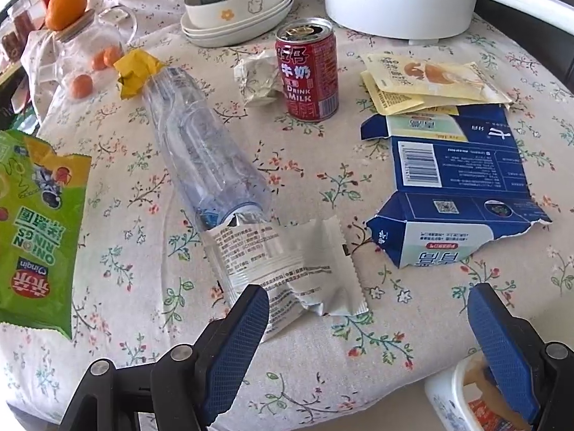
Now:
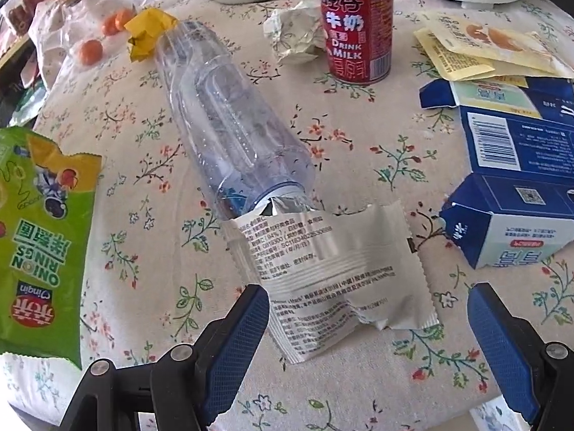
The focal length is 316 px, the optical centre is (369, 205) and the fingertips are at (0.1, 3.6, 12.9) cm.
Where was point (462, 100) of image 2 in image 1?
[394, 131]
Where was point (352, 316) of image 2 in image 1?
[297, 302]
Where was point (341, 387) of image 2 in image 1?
[291, 362]
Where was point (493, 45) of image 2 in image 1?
[425, 81]
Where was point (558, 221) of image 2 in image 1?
[470, 226]
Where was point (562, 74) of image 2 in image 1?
[492, 100]
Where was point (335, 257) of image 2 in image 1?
[280, 255]
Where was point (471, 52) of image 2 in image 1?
[402, 90]
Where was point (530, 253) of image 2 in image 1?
[447, 254]
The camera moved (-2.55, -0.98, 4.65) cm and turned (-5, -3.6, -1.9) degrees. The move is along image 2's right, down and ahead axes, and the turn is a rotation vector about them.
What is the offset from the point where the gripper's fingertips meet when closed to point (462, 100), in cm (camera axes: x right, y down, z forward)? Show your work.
In image 1: (394, 131)
Lens distortion: too large to triangulate
Depth ≈ 20.5 cm
Right of the camera ≈ 6.5 cm
Down from the camera ≈ -7.3 cm
Offset = (right, down, depth) − fingertips = (6.5, -7.3, 20.5) − (0.1, 3.6, 12.9) = (6.4, -10.9, 7.6) cm
Between the fingers? no
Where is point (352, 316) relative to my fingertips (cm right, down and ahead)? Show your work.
In image 1: (297, 302)
Lens distortion: small
Without the rotation = (297, 302) rotated by (5, 3.6, 1.9) degrees = (316, 270)
Shift in y = 270 − 316 = -46 px
Pixels from centre = 270 − 205 = 65 px
Depth = (focal length × move down − pixels from centre × move ahead) / shift = (316 × (-0.98) − 65 × 4.65) / (-46) = (-309.68 − 302.25) / (-46) = -611.93 / (-46) = 13.3 cm
Right of the camera ≈ -0.7 cm
Down from the camera ≈ 4.9 cm
Offset = (right, down, depth) − fingertips = (-0.7, 4.9, 13.3) − (0.1, 3.6, 12.9) = (-0.8, 1.3, 0.4) cm
Between the fingers? maybe
